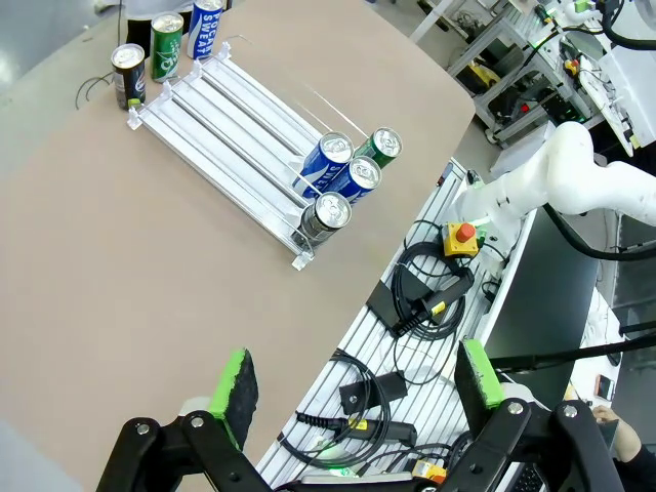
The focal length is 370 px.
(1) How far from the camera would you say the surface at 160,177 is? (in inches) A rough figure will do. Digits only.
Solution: 21
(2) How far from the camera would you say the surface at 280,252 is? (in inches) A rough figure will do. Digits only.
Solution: 23
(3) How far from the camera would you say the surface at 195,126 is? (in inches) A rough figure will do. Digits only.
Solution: 23
